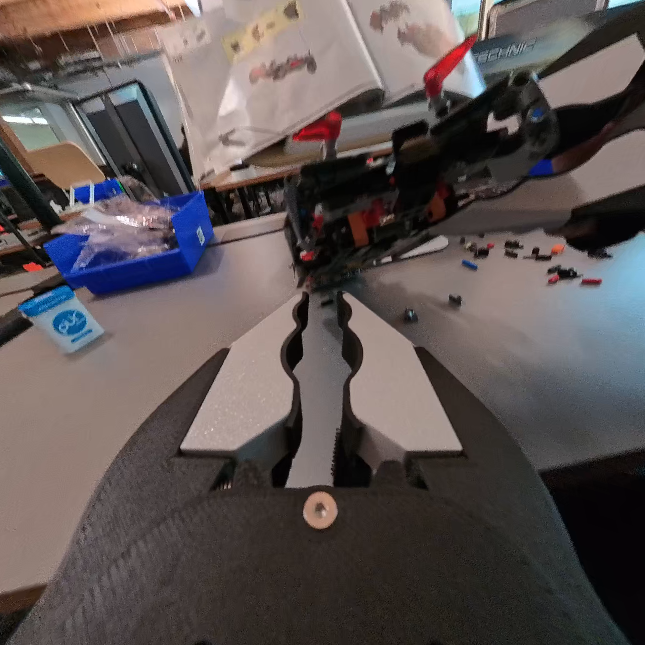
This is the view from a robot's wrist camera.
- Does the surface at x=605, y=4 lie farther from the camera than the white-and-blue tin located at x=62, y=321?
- Yep.
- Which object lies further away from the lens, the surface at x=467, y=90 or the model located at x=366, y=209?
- The surface at x=467, y=90.
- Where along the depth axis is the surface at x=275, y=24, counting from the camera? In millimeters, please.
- Approx. 323 millimeters.
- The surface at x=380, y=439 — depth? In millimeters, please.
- Approx. 65 millimeters.
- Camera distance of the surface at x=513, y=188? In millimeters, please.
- Approx. 139 millimeters.
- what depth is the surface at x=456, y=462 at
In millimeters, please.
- Approx. 61 millimeters.
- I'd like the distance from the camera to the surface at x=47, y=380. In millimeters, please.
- Approx. 316 millimeters.
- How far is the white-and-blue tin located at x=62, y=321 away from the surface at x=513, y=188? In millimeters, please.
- Approx. 473 millimeters.
